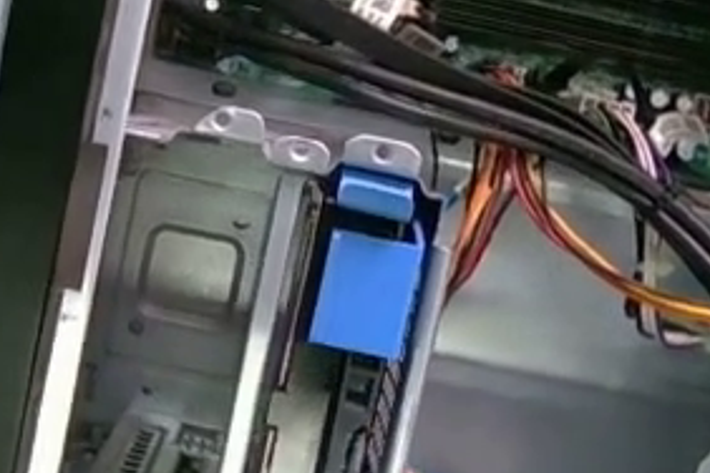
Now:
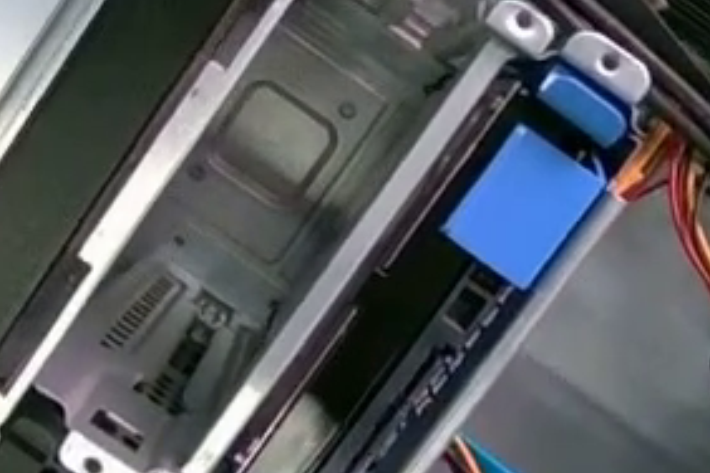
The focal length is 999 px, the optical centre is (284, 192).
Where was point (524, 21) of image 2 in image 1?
[302, 149]
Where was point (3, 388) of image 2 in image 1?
out of view
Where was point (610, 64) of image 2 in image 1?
[384, 154]
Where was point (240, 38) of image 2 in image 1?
[80, 255]
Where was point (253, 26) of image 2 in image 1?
[88, 237]
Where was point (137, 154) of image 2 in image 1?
[37, 385]
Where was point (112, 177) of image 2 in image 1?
[24, 415]
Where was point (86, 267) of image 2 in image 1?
out of view
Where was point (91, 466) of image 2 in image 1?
out of view
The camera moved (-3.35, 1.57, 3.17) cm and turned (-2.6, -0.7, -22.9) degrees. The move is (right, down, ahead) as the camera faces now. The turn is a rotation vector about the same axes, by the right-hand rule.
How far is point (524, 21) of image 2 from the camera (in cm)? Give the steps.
In image 1: (302, 149)
Lens distortion: small
Without the rotation = (302, 149) rotated by (2.6, 0.7, 22.9) degrees = (338, 117)
Shift in x = 338 − 524 = -186 px
Pixels from centre = 338 − 284 = 54 px
Depth = (focal length × move right − pixels from centre × move ahead) ÷ shift = (999 × (-3.35) − 54 × 3.17) ÷ (-186) = (-3346.65 − 171.18) ÷ (-186) = -3517.83 ÷ (-186) = 18.9 cm
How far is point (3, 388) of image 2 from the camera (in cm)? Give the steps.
In image 1: out of view, so can't triangulate
Estimated depth ≈ 19.3 cm
